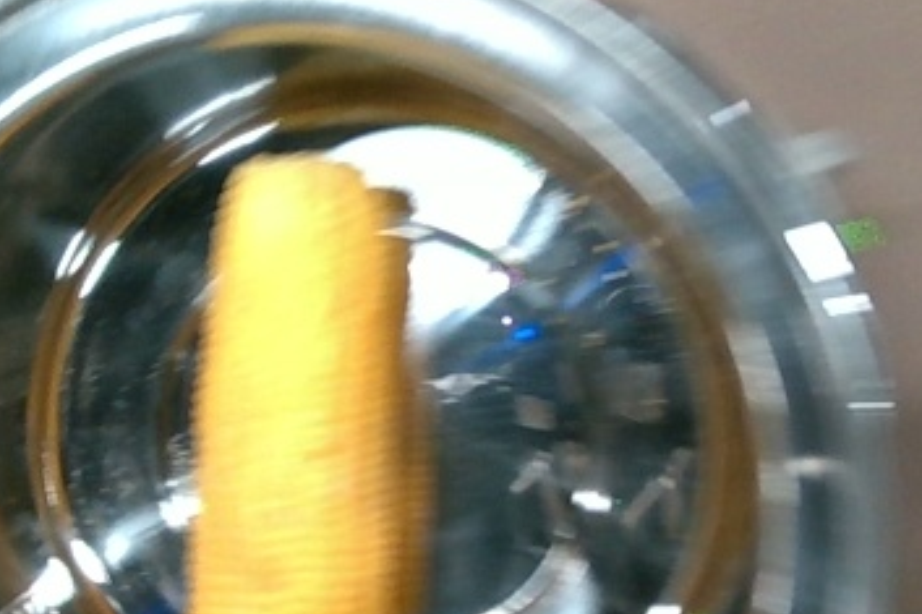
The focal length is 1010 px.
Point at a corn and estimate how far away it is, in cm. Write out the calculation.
Position in the image: (301, 495)
Opposite edges: (196, 456), (428, 468)
Size in the image = √((428 − 196)² + (468 − 456)²) = 232 px
Actual size ≈ 5.2 cm
Depth = focal length × actual size / size in the image = 1010 × 5.2 / 232 = 22.6 cm
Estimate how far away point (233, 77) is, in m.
0.23
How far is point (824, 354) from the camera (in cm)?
18.4
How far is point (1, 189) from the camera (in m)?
0.22
